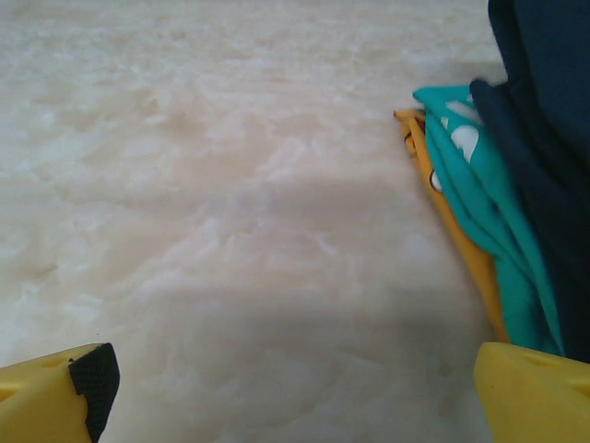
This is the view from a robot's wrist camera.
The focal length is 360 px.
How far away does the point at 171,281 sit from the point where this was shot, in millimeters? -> roughly 181 mm
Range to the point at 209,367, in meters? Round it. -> roughly 0.15 m
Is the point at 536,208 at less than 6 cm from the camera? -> no
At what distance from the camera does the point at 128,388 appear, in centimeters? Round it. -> roughly 15 cm
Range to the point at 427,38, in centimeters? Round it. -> roughly 34 cm
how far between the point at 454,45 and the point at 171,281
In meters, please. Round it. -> roughly 0.32 m
